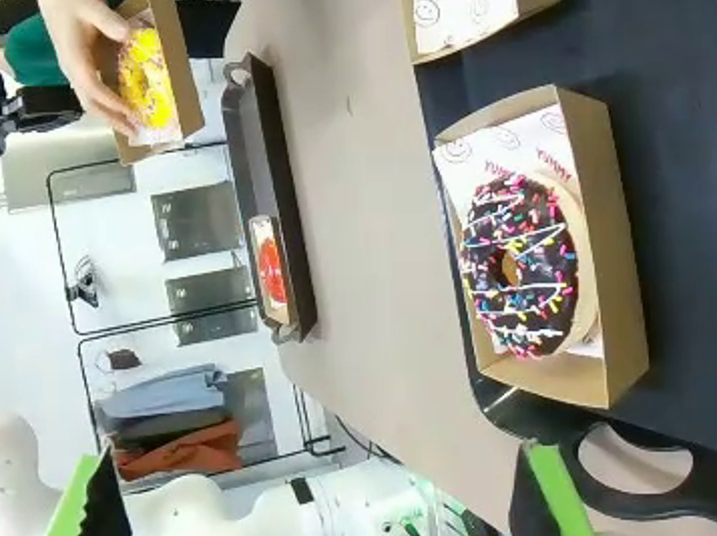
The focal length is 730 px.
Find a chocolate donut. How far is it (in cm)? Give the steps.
Location: (521, 268)
Endpoints: (495, 182), (547, 355)
Apparent span = √((547 - 495)² + (355 - 182)²) = 181 px
Physical span ≈ 9.0 cm
Depth = focal length × physical span / apparent span = 730 × 9.0 / 181 = 36.3 cm
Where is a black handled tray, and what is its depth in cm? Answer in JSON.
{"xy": [681, 25], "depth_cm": 25.2}
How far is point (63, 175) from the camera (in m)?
4.420
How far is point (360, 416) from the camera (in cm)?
81.8
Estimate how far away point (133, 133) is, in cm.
65.2
